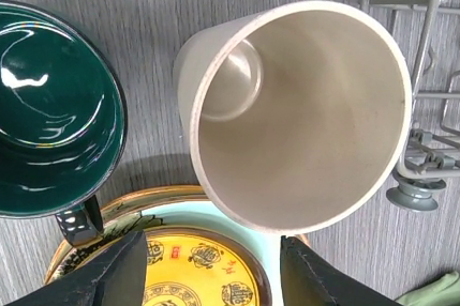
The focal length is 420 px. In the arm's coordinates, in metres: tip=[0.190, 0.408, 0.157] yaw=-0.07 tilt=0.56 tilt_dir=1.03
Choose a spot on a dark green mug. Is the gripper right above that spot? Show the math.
Dark green mug: at (5, 104)
Going straight down, the gripper lands at: (158, 143)
Error right in the image ~ -0.085 m
Error up in the image ~ 0.030 m
Image right, in the arm's axes = (cos(yaw), sin(yaw)) = (cos(-0.07), sin(-0.07)) = (0.998, -0.070)
Image up, in the arm's axes = (-sin(yaw), cos(yaw)) = (0.070, 0.998)
Move = error right * image right + error up * image up = -0.085 * (0.998, -0.070) + 0.030 * (0.070, 0.998) = (-0.083, 0.036) m
Goal = tip + move = (0.190, 0.408) + (-0.083, 0.036) = (0.107, 0.444) m
Length of the move = sqrt((-0.083)**2 + 0.036**2) = 0.090 m
Lined up (within 0.02 m)? 0.090 >= 0.02, so no
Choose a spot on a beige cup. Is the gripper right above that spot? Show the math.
Beige cup: at (294, 91)
Going straight down, the gripper lands at: (158, 143)
Error right in the image ~ 0.074 m
Error up in the image ~ 0.036 m
Image right, in the arm's axes = (cos(yaw), sin(yaw)) = (cos(-0.07), sin(-0.07)) = (0.998, -0.070)
Image up, in the arm's axes = (-sin(yaw), cos(yaw)) = (0.070, 0.998)
Move = error right * image right + error up * image up = 0.074 * (0.998, -0.070) + 0.036 * (0.070, 0.998) = (0.076, 0.031) m
Goal = tip + move = (0.190, 0.408) + (0.076, 0.031) = (0.266, 0.439) m
Length of the move = sqrt(0.076**2 + 0.031**2) = 0.082 m
Lined up (within 0.02 m)? 0.082 >= 0.02, so no
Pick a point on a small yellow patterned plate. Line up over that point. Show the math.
Small yellow patterned plate: at (205, 299)
Going straight down, the gripper lands at: (158, 143)
Error right in the image ~ 0.026 m
Error up in the image ~ -0.111 m
Image right, in the arm's axes = (cos(yaw), sin(yaw)) = (cos(-0.07), sin(-0.07)) = (0.998, -0.070)
Image up, in the arm's axes = (-sin(yaw), cos(yaw)) = (0.070, 0.998)
Move = error right * image right + error up * image up = 0.026 * (0.998, -0.070) + (-0.111) * (0.070, 0.998) = (0.018, -0.113) m
Goal = tip + move = (0.190, 0.408) + (0.018, -0.113) = (0.208, 0.295) m
Length of the move = sqrt(0.018**2 + (-0.113)**2) = 0.114 m
Lined up to begin with (within 0.02 m)? 0.114 >= 0.02, so no
